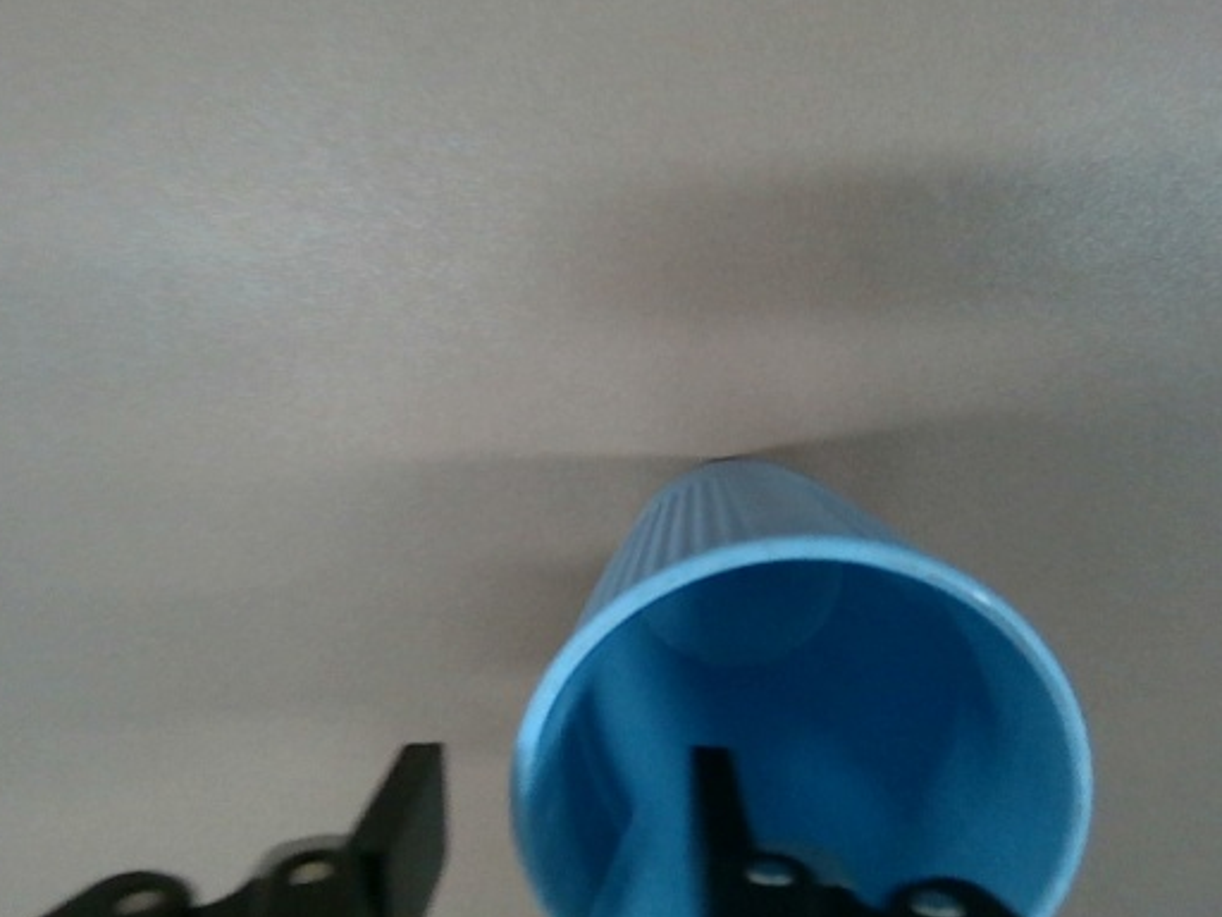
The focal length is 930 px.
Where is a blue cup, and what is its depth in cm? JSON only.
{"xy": [896, 717], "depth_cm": 18.6}
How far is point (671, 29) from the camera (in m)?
0.195
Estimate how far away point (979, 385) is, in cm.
21.2
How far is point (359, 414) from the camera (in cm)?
21.8
